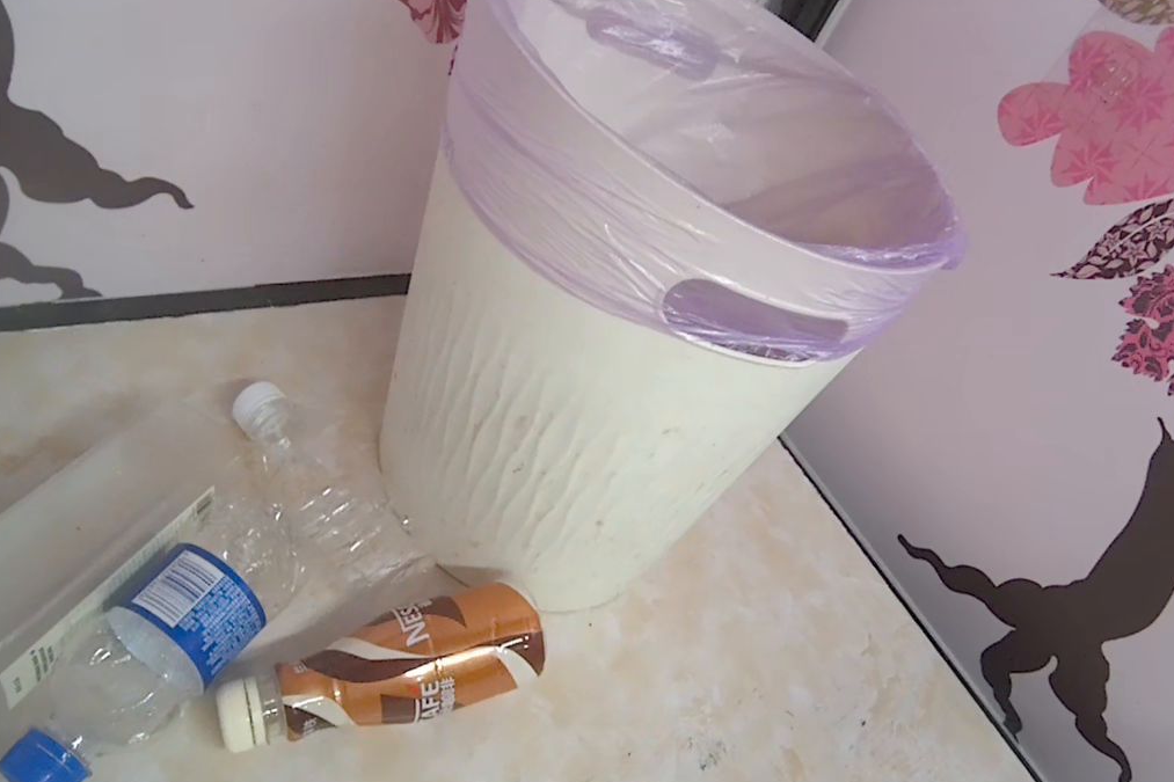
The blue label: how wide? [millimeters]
around 54mm
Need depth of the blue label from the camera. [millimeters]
around 371mm
